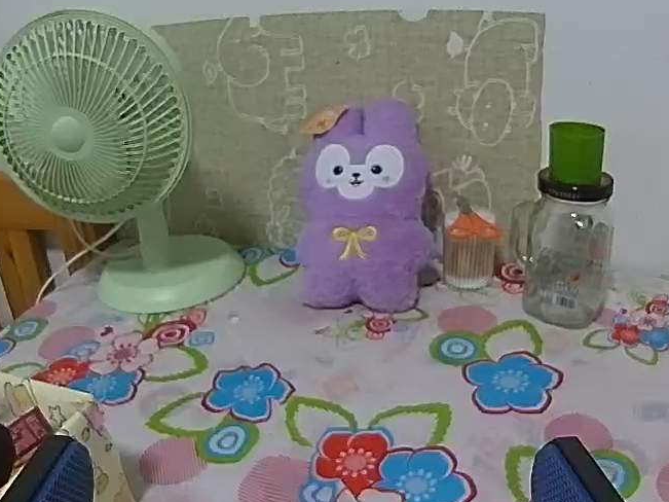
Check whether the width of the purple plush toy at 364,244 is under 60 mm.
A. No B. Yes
A
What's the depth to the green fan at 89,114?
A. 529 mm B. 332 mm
A
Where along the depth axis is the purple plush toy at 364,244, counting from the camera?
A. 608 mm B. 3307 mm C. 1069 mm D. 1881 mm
A
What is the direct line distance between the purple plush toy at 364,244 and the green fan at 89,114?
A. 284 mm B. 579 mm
A
